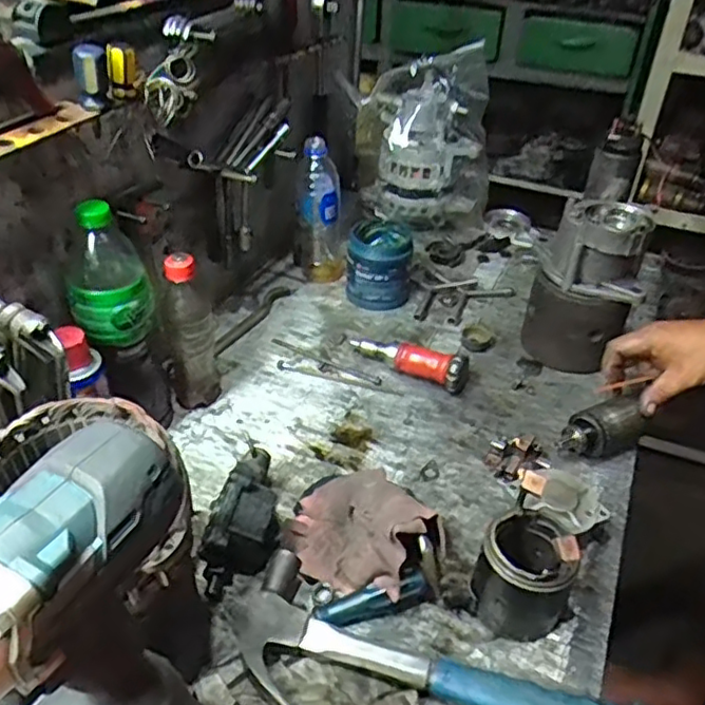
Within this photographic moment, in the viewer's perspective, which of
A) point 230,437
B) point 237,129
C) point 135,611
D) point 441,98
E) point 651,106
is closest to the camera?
point 135,611

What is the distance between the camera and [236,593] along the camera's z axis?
0.605 m

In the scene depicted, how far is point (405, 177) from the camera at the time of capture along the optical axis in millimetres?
1091

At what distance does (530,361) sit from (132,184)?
0.545m

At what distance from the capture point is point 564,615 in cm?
60.2

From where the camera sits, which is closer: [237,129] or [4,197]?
[4,197]

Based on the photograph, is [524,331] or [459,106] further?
[459,106]

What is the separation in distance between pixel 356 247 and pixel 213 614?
1.708 feet

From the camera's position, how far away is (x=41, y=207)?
60.3cm

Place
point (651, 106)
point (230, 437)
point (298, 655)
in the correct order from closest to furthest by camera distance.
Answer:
point (298, 655) → point (230, 437) → point (651, 106)

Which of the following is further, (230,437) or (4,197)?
(230,437)

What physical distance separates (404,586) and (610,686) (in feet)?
3.432

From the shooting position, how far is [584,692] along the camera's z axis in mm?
544

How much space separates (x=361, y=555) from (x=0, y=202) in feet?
1.449

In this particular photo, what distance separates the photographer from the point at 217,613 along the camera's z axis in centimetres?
59.1

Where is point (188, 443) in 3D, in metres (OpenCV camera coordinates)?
(-0.187, 0.104, 0.754)

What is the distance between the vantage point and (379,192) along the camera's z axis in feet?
3.762

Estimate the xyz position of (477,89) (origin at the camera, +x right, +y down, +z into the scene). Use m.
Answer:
(0.197, -0.416, 1.046)

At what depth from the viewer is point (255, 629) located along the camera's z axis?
53.6 cm

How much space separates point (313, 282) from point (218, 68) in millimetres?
356

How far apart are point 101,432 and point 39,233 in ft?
1.270

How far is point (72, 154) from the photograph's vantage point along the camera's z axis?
0.615 meters

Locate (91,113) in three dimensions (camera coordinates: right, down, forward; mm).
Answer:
(-226, -207, 573)
